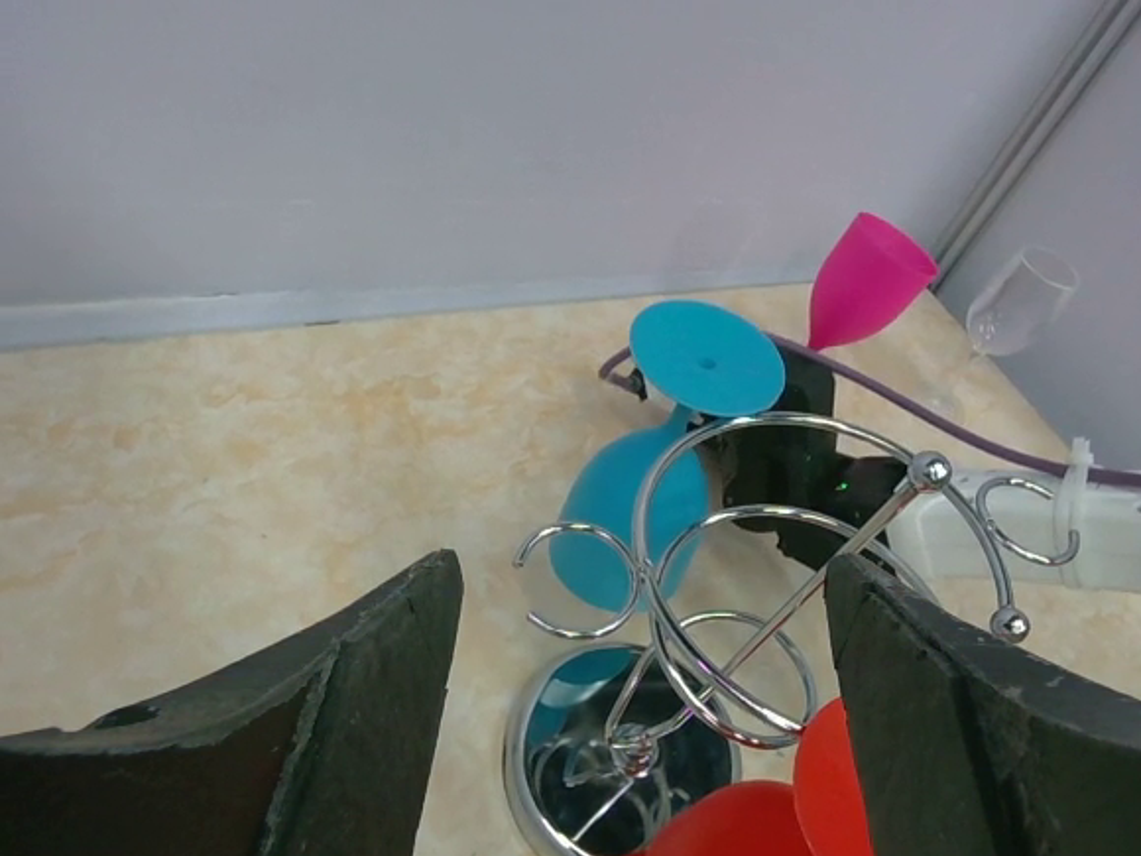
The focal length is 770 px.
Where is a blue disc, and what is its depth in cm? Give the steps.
Position in the image: (705, 359)
Edge pixels: (634, 322), (780, 395)
Size in the image = √((780 − 634)² + (395 − 322)²) = 163 px
Physical size ≈ 7.5 cm
Depth = focal length × physical size / size in the image = 770 × 7.5 / 163 = 35.4 cm
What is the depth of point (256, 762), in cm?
7.3
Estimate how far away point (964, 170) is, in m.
0.857
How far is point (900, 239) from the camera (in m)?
0.588
